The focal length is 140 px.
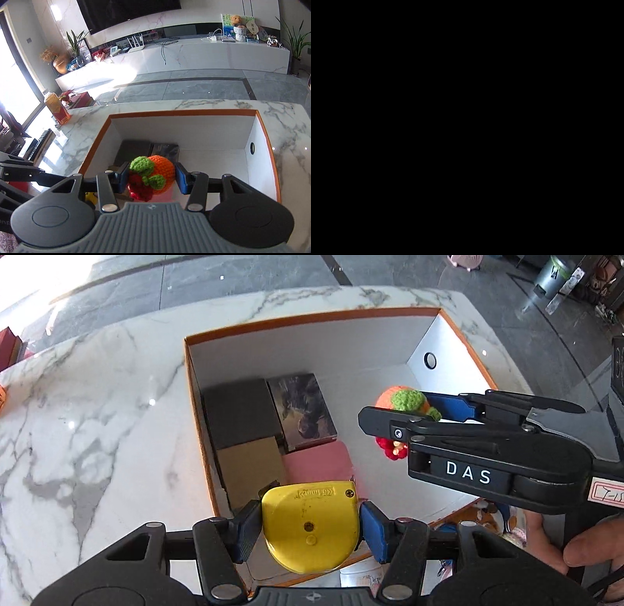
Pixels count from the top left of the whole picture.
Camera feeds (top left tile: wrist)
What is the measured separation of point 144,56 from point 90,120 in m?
1.25

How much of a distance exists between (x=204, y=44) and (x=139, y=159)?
1503 mm

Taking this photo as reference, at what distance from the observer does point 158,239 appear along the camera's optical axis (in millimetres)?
38

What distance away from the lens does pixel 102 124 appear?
48.4 cm

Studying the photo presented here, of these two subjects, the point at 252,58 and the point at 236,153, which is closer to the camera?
the point at 236,153

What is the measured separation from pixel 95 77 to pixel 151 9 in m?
1.19

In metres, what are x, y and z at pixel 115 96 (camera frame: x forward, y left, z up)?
(1.479, 0.405, 0.363)

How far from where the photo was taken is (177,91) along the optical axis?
1.24 metres

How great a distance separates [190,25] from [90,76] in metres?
1.51

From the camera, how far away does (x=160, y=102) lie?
48.0 cm

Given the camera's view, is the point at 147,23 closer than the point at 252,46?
No

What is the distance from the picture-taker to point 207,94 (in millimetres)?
1113

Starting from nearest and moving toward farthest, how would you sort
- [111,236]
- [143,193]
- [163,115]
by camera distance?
1. [111,236]
2. [143,193]
3. [163,115]

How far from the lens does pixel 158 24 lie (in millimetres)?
1365

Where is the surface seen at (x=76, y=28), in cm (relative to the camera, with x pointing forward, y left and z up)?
(150.5, 112.8, 151.4)

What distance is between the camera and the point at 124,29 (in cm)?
148.0

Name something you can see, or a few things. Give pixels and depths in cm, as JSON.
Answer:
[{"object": "bottle", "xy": [56, 109], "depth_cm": 52.4}]

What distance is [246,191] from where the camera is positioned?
0.07 metres
